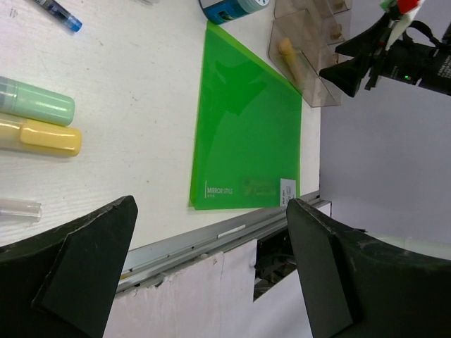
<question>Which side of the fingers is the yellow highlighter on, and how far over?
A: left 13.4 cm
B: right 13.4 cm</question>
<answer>A</answer>
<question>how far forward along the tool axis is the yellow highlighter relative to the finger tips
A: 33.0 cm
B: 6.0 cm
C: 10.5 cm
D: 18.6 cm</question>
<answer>B</answer>
